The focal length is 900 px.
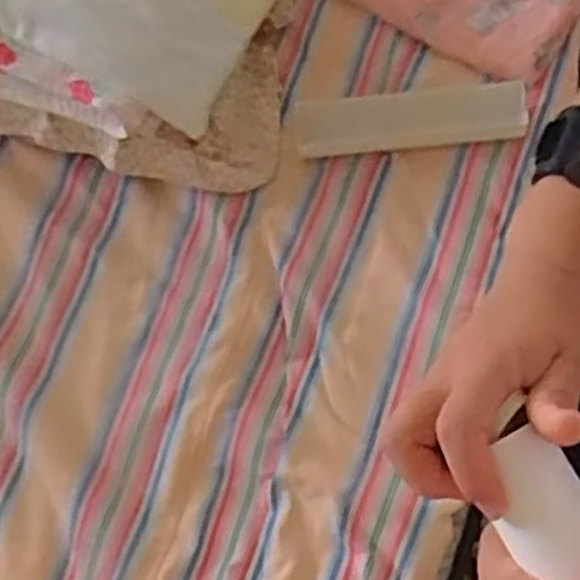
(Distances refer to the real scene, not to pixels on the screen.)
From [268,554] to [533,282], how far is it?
0.537 m

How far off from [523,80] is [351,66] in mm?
195

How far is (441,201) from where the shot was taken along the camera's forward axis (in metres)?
0.996

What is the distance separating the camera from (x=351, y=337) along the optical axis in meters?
0.934

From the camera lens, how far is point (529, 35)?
104.1 cm

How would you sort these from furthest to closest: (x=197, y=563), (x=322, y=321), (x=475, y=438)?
1. (x=322, y=321)
2. (x=197, y=563)
3. (x=475, y=438)

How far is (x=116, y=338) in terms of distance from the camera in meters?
0.997

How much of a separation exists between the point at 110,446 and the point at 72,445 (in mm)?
55

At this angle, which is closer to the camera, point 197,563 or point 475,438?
point 475,438

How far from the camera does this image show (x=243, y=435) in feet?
2.995

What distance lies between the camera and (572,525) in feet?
1.156

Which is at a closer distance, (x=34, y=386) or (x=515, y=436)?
(x=515, y=436)

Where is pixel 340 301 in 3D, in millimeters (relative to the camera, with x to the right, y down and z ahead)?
(55, 14, 965)

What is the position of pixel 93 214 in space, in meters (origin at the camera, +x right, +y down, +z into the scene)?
(-0.214, -0.079, 1.038)

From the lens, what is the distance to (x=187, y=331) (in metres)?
0.972

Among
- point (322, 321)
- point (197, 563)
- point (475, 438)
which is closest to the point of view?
point (475, 438)

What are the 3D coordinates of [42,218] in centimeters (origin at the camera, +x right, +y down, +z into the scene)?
(-26.9, -7.4, 103.9)

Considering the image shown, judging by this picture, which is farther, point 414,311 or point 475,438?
point 414,311

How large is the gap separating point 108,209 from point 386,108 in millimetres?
326

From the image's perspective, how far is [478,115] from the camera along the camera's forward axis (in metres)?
1.015

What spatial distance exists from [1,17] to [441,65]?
1.518 ft

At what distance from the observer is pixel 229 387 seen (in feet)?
3.056

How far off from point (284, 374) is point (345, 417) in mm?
88
